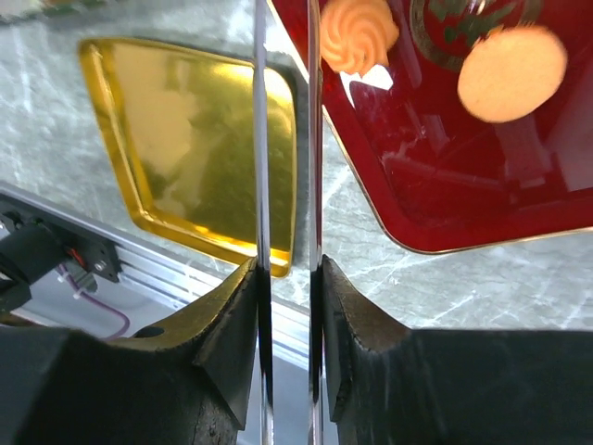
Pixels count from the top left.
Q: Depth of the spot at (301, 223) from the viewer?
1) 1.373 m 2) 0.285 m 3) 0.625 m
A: 2) 0.285 m
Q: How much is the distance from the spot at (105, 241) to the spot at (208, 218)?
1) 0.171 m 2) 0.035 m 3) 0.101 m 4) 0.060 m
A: 1) 0.171 m
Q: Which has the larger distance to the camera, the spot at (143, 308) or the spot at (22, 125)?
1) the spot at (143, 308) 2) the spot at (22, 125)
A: 1) the spot at (143, 308)
